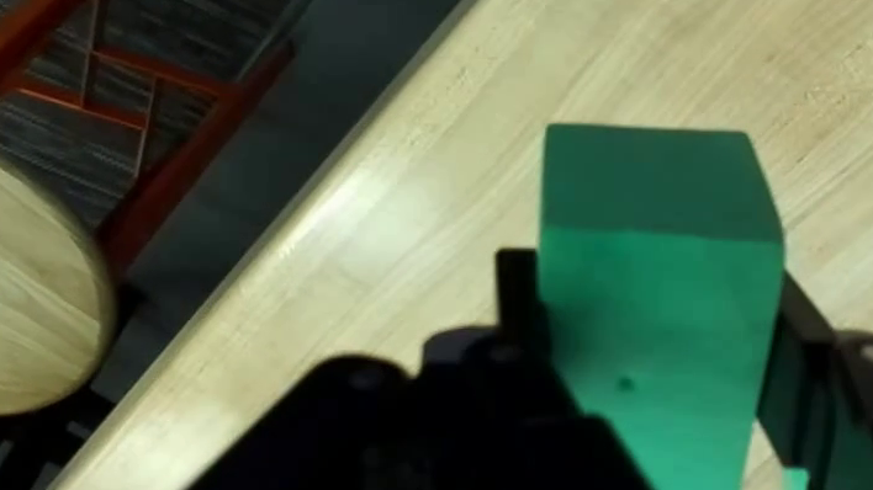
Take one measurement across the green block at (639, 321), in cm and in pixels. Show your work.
True span: about 3.5 cm
Opposite edges: (549, 317), (772, 327)
Span in pixels = sqrt((772 - 549)^2 + (327 - 317)^2) = 223 px
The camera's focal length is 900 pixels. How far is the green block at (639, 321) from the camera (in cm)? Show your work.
Depth = focal length * true span / span in pixels = 900 * 3.5 / 223 = 14.1 cm
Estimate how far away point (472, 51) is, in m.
0.389
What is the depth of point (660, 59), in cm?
38.8
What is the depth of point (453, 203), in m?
0.429
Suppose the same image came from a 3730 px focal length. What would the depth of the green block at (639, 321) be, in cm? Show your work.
Depth = focal length * true span / span in pixels = 3730 * 3.5 / 223 = 58.5 cm
